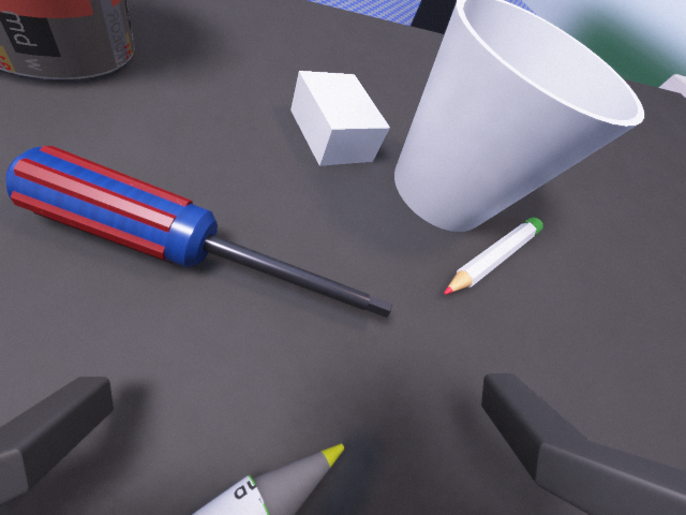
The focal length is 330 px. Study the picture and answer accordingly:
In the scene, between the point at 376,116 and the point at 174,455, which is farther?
the point at 376,116

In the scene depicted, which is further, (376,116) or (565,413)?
(376,116)

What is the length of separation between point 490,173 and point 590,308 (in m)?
0.116

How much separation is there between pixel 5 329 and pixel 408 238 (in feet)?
0.535

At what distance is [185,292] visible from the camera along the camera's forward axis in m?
0.125

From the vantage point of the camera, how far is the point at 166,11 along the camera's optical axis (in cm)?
21.7

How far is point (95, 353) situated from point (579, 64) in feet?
0.804

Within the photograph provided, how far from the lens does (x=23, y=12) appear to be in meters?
0.131

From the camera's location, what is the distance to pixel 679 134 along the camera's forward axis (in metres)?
0.437

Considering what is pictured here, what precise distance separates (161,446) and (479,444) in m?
0.115

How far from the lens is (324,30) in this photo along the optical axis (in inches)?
10.76

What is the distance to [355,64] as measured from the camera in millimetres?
260

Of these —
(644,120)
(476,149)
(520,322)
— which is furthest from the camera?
(644,120)

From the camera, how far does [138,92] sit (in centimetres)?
17.2

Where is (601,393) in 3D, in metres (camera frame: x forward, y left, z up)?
(0.164, -0.129, -0.068)

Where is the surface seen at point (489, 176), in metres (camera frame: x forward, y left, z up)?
(0.148, -0.066, 0.037)

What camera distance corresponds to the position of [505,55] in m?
0.178
